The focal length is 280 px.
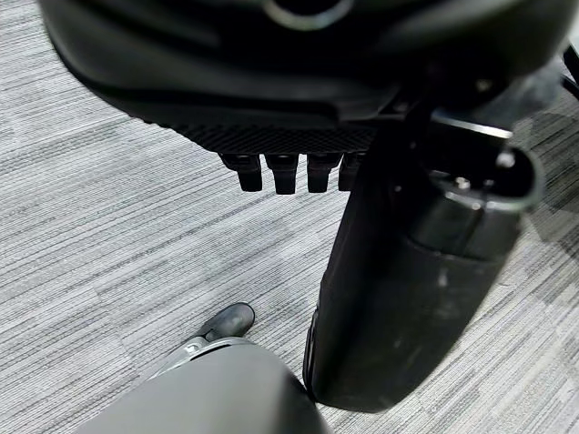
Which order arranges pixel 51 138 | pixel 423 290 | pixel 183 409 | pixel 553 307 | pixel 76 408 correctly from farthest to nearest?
pixel 553 307
pixel 51 138
pixel 76 408
pixel 183 409
pixel 423 290

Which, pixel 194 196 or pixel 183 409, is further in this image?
pixel 194 196

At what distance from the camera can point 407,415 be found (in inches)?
23.97

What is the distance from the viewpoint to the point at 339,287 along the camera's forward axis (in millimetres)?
64

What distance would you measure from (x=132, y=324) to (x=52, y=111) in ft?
1.600

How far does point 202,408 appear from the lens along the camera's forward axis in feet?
0.416

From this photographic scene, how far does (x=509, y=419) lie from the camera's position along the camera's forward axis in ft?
2.131

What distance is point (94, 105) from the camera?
25.46 inches

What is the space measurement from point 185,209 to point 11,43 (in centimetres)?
54.7

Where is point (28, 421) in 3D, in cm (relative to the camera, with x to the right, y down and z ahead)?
(-45.7, 35.9, 48.2)

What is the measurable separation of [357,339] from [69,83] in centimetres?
84.0

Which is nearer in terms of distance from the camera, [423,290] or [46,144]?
[423,290]

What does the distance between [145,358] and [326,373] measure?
0.599m

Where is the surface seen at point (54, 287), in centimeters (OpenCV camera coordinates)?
(-44.9, 13.4, 54.7)

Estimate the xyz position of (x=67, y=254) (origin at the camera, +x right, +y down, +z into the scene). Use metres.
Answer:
(-0.435, 0.074, 0.565)

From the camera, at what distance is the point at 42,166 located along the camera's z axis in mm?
592

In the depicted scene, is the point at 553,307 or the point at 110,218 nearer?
the point at 110,218

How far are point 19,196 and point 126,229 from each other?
0.209 metres

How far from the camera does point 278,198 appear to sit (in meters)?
0.672

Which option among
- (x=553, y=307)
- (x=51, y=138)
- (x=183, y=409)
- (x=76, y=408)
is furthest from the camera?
(x=553, y=307)

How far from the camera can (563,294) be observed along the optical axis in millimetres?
770

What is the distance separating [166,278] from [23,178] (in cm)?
34.3

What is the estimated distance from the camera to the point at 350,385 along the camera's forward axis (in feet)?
0.233
